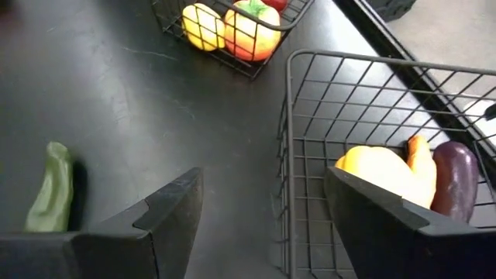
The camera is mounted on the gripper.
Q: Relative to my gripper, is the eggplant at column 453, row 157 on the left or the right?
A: Right
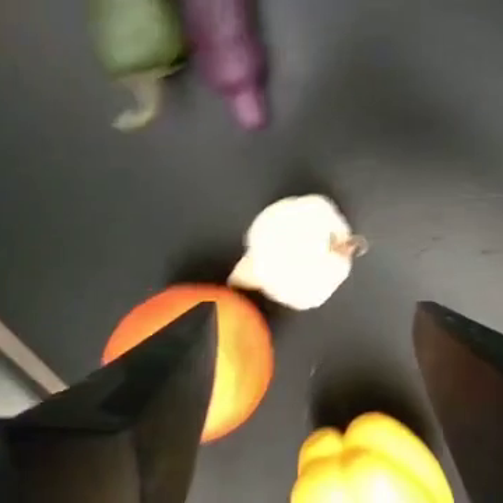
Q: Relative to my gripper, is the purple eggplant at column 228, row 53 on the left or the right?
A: Left
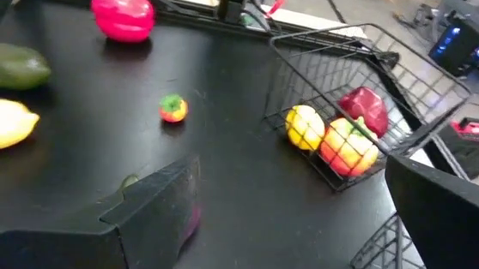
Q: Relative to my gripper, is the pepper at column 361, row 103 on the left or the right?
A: Right
